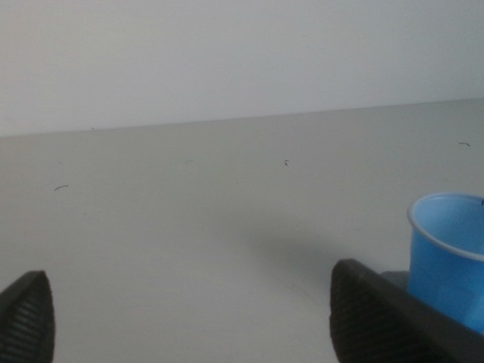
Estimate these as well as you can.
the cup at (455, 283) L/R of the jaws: Right
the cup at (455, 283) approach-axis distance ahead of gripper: 127 millimeters
